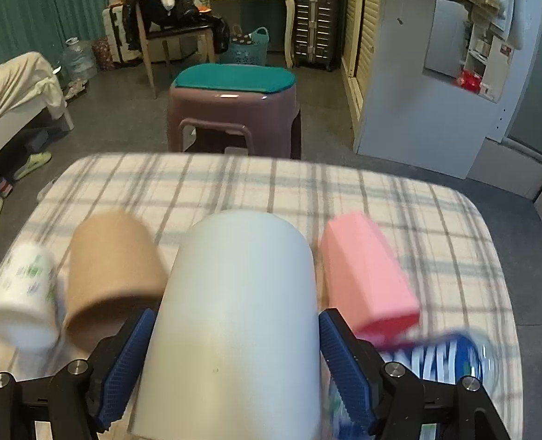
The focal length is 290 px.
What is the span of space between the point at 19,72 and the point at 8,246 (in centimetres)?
89.3

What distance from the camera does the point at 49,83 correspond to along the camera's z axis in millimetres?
1075

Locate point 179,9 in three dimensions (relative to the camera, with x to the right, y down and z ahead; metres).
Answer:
(-0.480, -1.241, 1.272)

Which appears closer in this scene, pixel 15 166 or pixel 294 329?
pixel 294 329

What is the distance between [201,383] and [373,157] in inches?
51.81

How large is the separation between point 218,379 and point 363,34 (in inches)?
71.95

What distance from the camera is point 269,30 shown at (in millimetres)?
1958

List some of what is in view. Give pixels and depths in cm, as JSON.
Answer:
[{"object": "plain white cup", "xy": [242, 323], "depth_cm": 8.9}, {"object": "brown cup", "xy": [112, 267], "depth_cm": 14.9}, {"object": "blue-and-white bottle", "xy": [446, 356], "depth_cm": 13.4}, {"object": "pink cup", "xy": [367, 267], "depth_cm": 18.5}, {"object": "plaid-covered table", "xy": [400, 202], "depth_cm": 30.9}]

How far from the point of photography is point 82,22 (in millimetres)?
2091

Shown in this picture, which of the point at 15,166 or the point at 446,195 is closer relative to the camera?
the point at 446,195

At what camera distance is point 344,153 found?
1260 millimetres

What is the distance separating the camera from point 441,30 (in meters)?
0.803

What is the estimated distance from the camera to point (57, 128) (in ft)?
4.446

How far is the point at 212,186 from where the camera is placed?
1.027 feet

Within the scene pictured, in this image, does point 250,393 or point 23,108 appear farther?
point 23,108

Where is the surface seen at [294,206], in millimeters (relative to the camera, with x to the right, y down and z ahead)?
(25, -15, 298)

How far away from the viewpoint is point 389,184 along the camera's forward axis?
1.078 feet

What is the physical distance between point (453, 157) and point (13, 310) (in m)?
1.487
